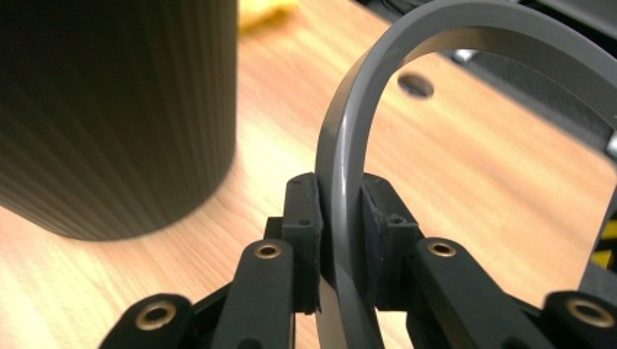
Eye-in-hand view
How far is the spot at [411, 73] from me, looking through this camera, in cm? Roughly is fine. 42 centimeters
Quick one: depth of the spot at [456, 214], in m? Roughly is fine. 0.31 meters
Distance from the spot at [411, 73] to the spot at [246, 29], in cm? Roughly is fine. 23 centimeters
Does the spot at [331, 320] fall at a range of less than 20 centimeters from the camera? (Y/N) Y
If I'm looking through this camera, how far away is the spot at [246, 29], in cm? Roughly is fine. 42 centimeters
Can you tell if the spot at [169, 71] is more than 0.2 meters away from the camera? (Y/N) N
